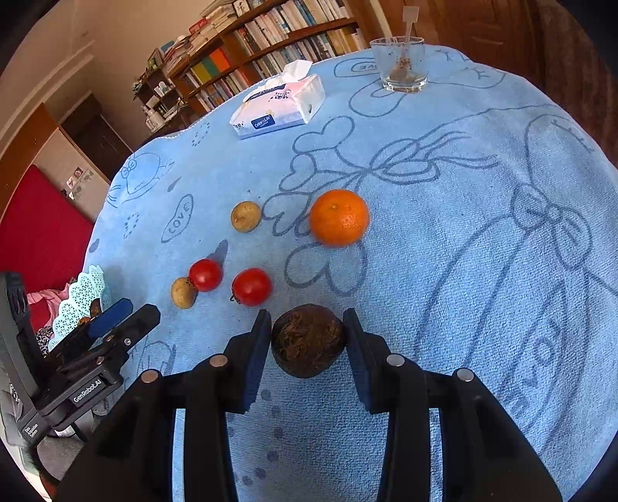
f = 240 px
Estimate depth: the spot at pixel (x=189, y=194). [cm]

31.6 centimetres.

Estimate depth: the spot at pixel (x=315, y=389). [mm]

121 millimetres.

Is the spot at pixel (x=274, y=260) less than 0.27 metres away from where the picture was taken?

Yes.

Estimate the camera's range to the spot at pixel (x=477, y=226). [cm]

12.6 centimetres.

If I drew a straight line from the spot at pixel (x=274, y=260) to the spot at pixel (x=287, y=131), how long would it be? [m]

0.194 metres.

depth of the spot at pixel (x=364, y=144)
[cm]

21.0 centimetres.

